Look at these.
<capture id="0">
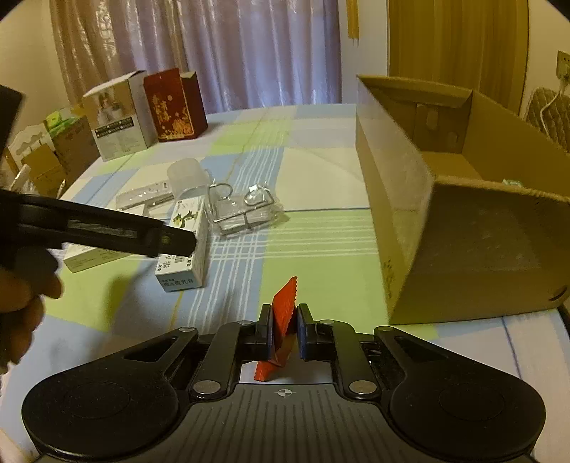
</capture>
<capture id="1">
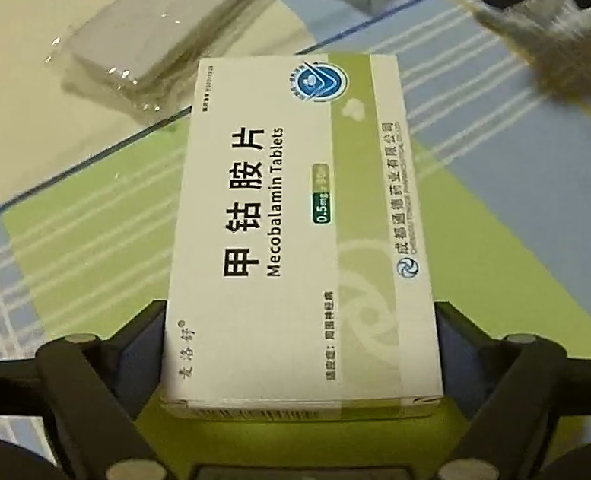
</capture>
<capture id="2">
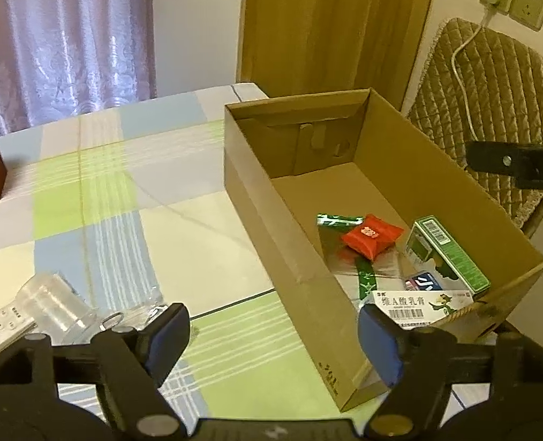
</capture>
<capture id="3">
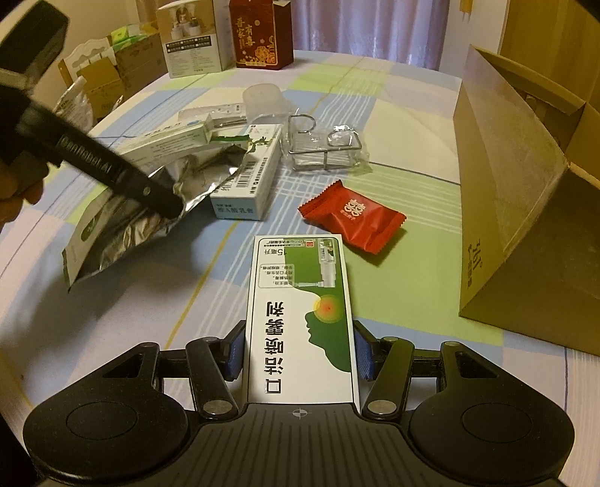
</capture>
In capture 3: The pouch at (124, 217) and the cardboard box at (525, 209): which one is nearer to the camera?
cardboard box
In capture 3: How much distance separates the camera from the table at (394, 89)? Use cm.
39.4
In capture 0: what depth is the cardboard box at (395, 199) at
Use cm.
17.5
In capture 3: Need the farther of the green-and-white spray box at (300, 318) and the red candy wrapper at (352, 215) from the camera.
red candy wrapper
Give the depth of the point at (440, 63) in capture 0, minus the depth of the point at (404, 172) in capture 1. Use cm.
33.5
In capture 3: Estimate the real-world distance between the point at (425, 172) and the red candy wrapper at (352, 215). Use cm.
12.2
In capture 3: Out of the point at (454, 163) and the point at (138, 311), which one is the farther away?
point at (454, 163)
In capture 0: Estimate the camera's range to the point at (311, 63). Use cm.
118.2
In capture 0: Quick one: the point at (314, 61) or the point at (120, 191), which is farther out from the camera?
point at (314, 61)
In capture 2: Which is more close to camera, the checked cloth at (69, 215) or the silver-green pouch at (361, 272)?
silver-green pouch
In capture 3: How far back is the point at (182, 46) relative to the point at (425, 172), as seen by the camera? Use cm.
15.8
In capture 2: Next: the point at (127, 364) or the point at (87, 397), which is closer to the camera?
point at (127, 364)
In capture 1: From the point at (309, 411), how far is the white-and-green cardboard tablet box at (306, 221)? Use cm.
5.1
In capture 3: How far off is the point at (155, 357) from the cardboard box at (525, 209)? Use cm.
16.5
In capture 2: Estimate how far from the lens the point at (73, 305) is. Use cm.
36.1
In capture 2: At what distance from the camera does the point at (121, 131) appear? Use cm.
61.8
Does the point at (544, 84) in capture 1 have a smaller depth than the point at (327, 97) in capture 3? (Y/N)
Y
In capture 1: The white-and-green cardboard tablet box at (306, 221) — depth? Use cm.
15.3
